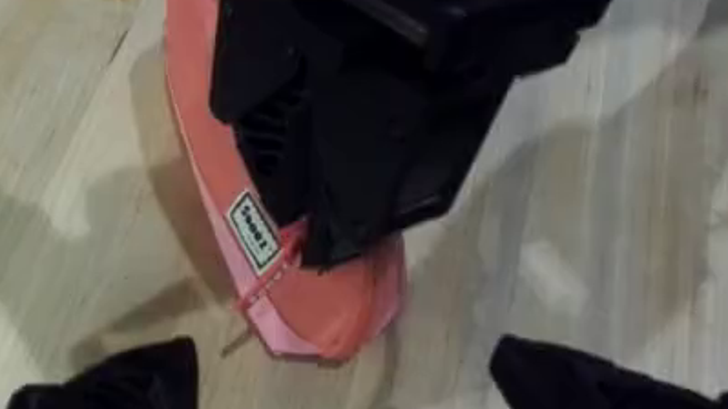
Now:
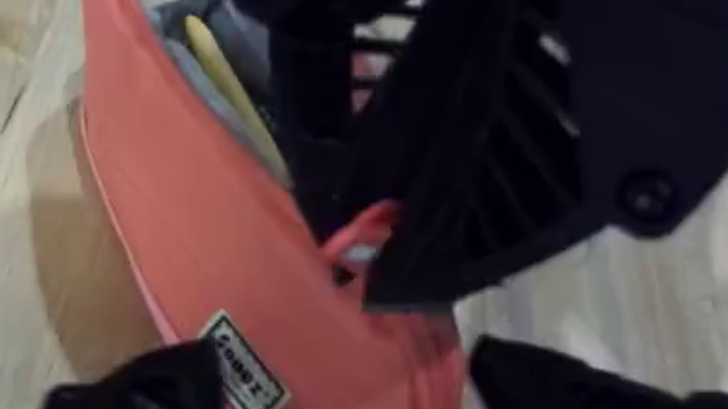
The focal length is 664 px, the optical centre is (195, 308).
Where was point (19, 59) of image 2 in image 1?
[126, 7]
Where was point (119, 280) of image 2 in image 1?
[183, 173]
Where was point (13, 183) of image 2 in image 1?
[114, 101]
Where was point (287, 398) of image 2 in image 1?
[274, 249]
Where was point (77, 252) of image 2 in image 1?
[154, 152]
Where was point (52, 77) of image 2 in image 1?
[149, 20]
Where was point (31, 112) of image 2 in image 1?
[132, 48]
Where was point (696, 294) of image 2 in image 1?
[702, 206]
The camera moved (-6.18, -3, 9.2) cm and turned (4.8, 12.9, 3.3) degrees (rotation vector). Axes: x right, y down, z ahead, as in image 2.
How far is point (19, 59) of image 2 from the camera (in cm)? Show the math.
In image 1: (126, 7)
Lens distortion: small
Corrected for the turn = (126, 7) rotated by (-4.8, -12.9, -3.3) degrees = (-43, 67)
Parallax in x = -43 - 19 = -62 px
Pixels from centre = -43 - 195 = -238 px
Depth = (focal length · move right - pixels from centre · move ahead) / parallax = (664 · (-6.18) - (-238) · 9.2) / (-62) = (-4103.52 - (-2189.6)) / (-62) = -1913.92 / (-62) = 30.9 cm
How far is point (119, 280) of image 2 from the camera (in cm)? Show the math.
In image 1: (183, 173)
Lens distortion: small
Corrected for the turn = (183, 173) rotated by (-4.8, -12.9, -3.3) degrees = (25, 232)
Parallax in x = 25 - 119 = -94 px
Pixels from centre = 25 - 195 = -170 px
Depth = (focal length · move right - pixels from centre · move ahead) / parallax = (664 · (-6.18) - (-170) · 9.2) / (-94) = (-4103.52 - (-1564)) / (-94) = -2539.52 / (-94) = 27.0 cm
